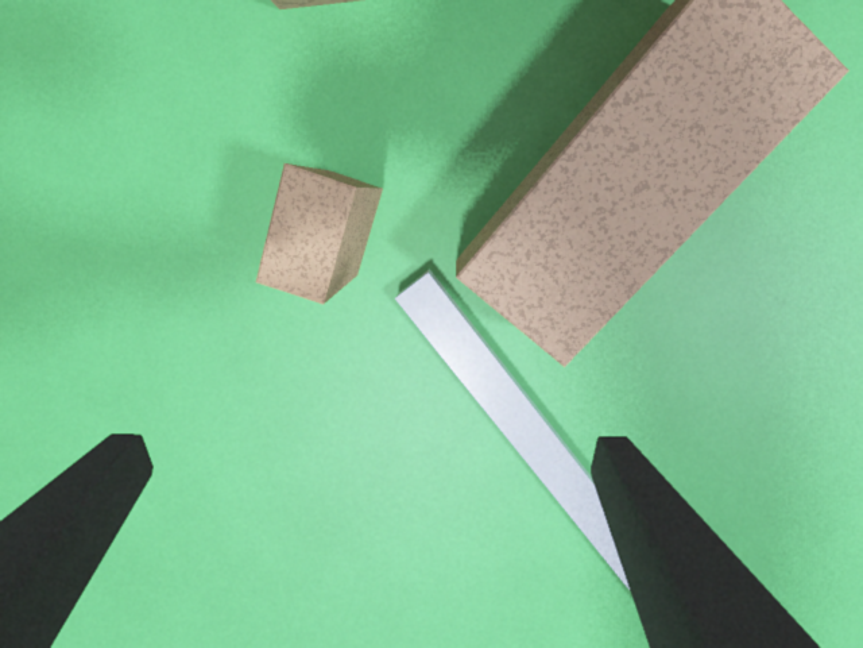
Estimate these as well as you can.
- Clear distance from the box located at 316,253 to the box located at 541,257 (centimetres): 4cm
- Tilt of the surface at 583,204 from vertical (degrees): 90°
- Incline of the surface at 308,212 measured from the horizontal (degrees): 0°
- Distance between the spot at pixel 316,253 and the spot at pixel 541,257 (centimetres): 7cm
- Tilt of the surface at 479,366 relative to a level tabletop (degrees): 0°
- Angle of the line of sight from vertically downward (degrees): 15°
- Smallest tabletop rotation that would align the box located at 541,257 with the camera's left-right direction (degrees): 51°
